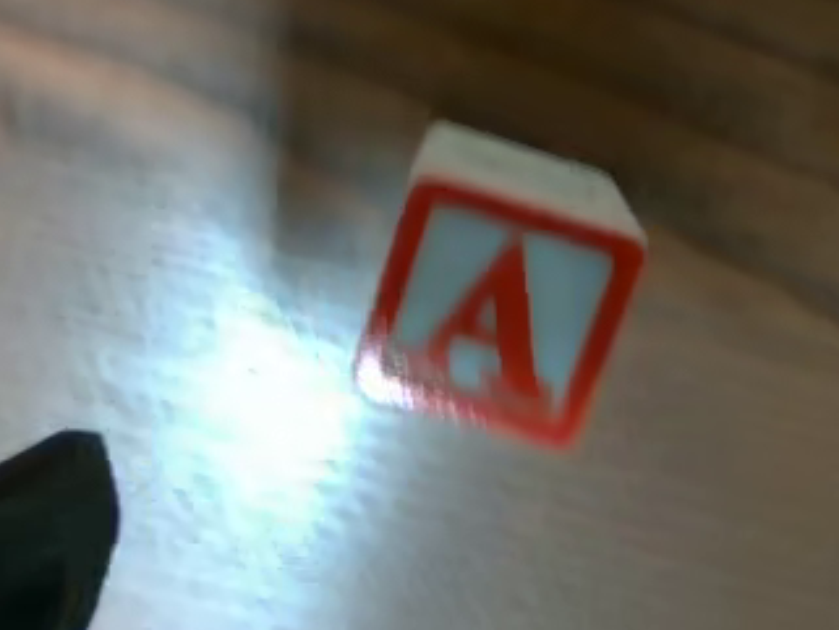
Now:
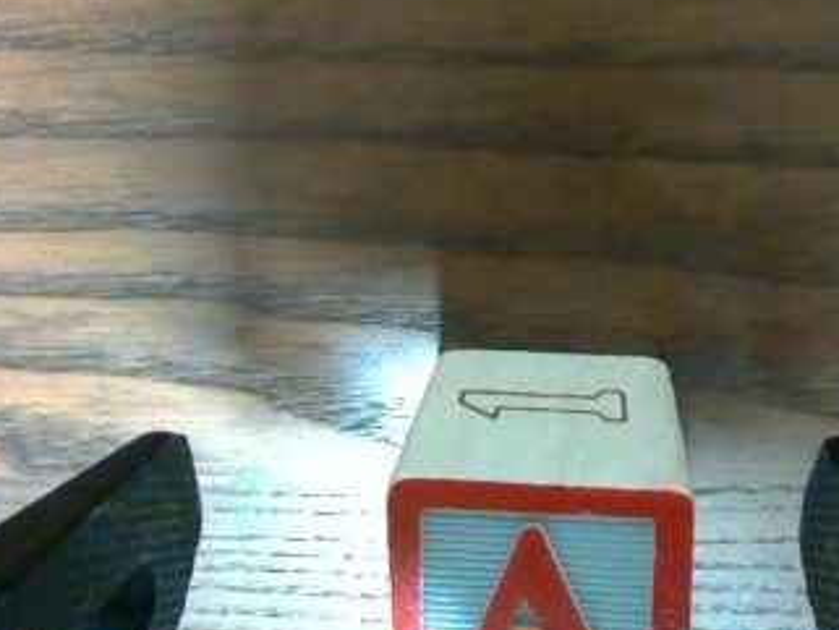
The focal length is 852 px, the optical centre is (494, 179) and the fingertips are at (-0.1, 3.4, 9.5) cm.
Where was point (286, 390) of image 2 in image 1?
[290, 133]
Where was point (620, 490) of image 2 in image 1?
[593, 224]
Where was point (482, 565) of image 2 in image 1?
[467, 260]
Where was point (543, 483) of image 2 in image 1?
[534, 203]
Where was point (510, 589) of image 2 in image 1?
[484, 283]
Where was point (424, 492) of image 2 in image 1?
[441, 190]
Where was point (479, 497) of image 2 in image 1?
[482, 203]
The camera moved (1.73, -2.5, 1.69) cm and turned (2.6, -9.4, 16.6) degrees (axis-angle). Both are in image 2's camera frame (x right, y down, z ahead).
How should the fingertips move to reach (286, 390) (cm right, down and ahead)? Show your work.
In image 1: (290, 133)
Lens distortion: small
Without the rotation = (290, 133) rotated by (-2.6, 9.4, -16.6) degrees = (433, 211)
Parallax in y = 211 - 390 = -179 px
Pixels from centre = 211 - 179 = 32 px
Depth = (focal length · move down - pixels from centre · move ahead) / parallax = (852 · (-2.5) - 32 · 1.69) / (-179) = (-2130 - 54.08) / (-179) = -2184.08 / (-179) = 12.2 cm
Right of the camera = (x - centre x) · depth / focal length = (286 - 494) · 12.2 / 852 = -3.0 cm
Down from the camera = (y - centre y) · depth / focal length = (390 - 179) · 12.2 / 852 = 3.0 cm
From the fingertips = (right, down, depth) - fingertips = (-3.0, 3.0, 12.2) - (-0.1, 3.4, 9.5) = (-2.9, -0.4, 2.7) cm
Between the fingers? no
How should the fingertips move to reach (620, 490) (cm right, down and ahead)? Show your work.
In image 1: (593, 224)
Lens distortion: small
Without the rotation = (593, 224) rotated by (-2.6, 9.4, -16.6) degrees = (752, 213)
Parallax in y = 213 - 490 = -277 px
Pixels from centre = 213 - 179 = 34 px
Depth = (focal length · move down - pixels from centre · move ahead) / parallax = (852 · (-2.5) - 34 · 1.69) / (-277) = (-2130 - 57.46) / (-277) = -2187.46 / (-277) = 7.9 cm
Right of the camera = (x - centre x) · depth / focal length = (620 - 494) · 7.9 / 852 = 1.2 cm
Down from the camera = (y - centre y) · depth / focal length = (490 - 179) · 7.9 / 852 = 2.9 cm
From the fingertips = (right, down, depth) - fingertips = (1.2, 2.9, 7.9) - (-0.1, 3.4, 9.5) = (1.3, -0.5, -1.6) cm
Between the fingers? maybe
